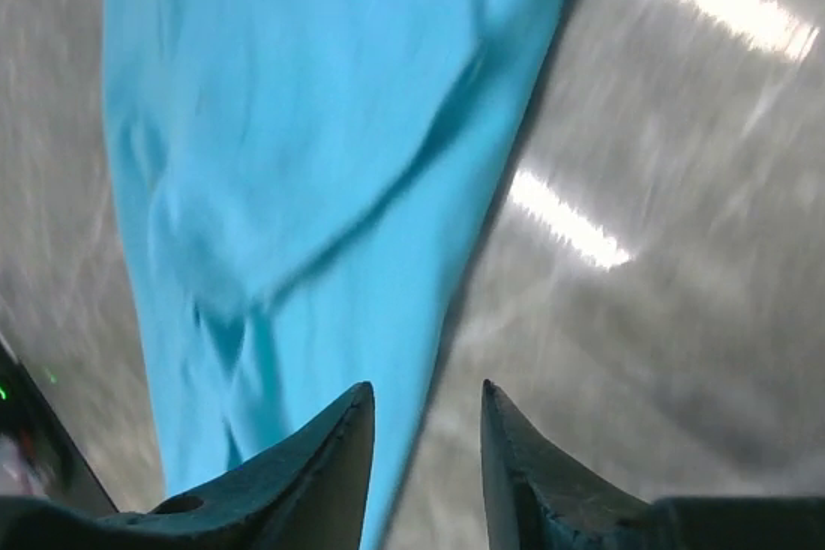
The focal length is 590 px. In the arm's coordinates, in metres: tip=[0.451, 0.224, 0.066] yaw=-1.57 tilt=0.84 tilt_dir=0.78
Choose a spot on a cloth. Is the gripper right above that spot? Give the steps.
Cloth: at (312, 123)
Spot straight below the gripper: (526, 344)
Error right in the picture ≈ -0.079 m
Error up in the picture ≈ 0.066 m
Picture right, in the arm's axes = (cos(yaw), sin(yaw)) = (cos(-1.57), sin(-1.57)) = (0.001, -1.000)
Picture up, in the arm's axes = (-sin(yaw), cos(yaw)) = (1.000, 0.001)
Move = error right * picture right + error up * picture up = -0.079 * (0.001, -1.000) + 0.066 * (1.000, 0.001) = (0.066, 0.079) m
New position = tip + move = (0.451, 0.224) + (0.066, 0.079) = (0.517, 0.303) m
Length of the move = sqrt(0.066^2 + 0.079^2) = 0.103 m
Lined up (within 0.02 m)? 0.103 >= 0.02, so no
